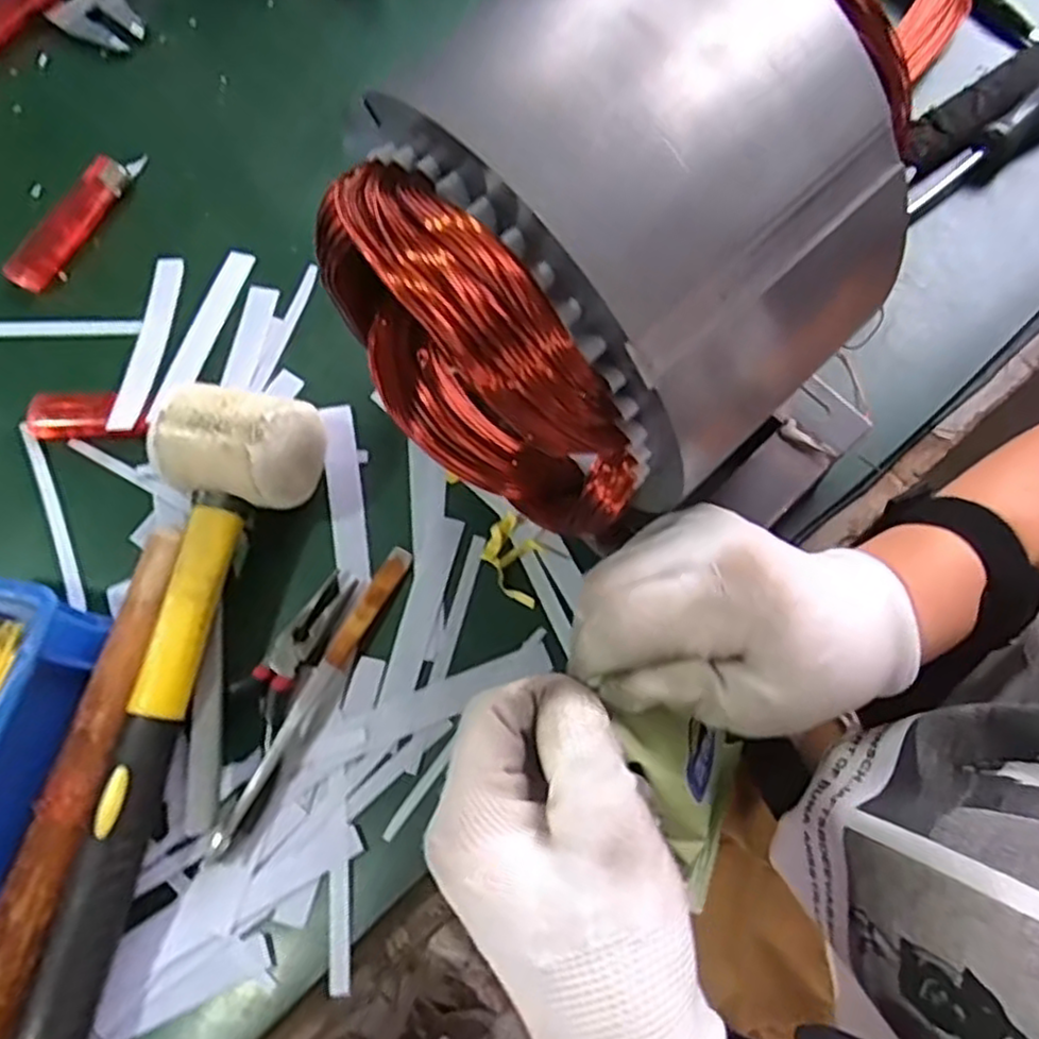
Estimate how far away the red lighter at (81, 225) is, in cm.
40.0
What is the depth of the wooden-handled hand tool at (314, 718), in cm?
32.5
